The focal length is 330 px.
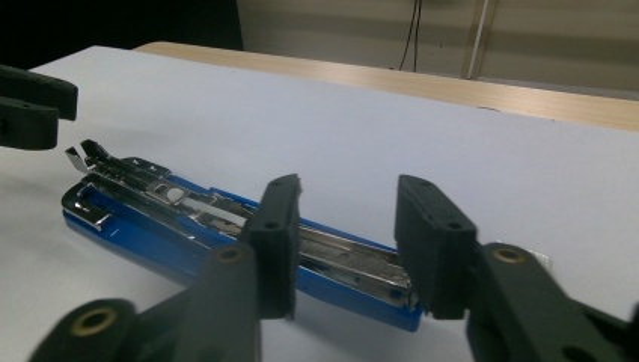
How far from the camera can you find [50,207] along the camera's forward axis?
21.4 cm

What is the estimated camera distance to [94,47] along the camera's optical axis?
1.579ft

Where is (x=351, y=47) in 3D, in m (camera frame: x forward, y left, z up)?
(1.384, -0.139, 0.562)

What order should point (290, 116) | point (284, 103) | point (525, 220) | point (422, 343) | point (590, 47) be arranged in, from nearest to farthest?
point (422, 343)
point (525, 220)
point (290, 116)
point (284, 103)
point (590, 47)

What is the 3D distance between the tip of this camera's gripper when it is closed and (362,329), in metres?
0.062

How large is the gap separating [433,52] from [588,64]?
0.518 m

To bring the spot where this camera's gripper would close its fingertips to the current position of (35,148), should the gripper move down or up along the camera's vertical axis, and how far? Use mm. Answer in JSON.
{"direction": "up", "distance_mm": 23}

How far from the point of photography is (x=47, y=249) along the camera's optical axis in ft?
0.610

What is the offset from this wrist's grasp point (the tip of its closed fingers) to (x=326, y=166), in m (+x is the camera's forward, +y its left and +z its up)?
(0.112, 0.004, 0.016)

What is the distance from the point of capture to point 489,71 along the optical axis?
4.141 feet

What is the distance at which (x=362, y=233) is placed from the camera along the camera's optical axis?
0.586 ft

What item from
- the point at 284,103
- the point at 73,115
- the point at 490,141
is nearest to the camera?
the point at 73,115

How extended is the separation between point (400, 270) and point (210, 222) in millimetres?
86

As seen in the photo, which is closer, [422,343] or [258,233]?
[258,233]

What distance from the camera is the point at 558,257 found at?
0.516 ft

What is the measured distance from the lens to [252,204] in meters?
0.155

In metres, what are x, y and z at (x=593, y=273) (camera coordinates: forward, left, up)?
(0.149, -0.126, -0.043)

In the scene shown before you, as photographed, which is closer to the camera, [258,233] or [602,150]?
[258,233]

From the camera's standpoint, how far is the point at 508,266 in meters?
0.060

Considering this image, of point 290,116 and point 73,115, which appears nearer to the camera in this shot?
point 73,115

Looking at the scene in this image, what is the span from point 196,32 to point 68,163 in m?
0.935

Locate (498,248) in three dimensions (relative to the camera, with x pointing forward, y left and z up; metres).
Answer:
(0.066, -0.036, -0.014)

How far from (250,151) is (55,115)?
0.117 metres

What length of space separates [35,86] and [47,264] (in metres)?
0.103

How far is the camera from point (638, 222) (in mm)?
170

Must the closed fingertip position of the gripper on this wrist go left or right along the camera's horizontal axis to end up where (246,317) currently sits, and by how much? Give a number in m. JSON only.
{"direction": "left", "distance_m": 0.020}

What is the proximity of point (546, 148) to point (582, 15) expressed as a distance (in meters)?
1.200
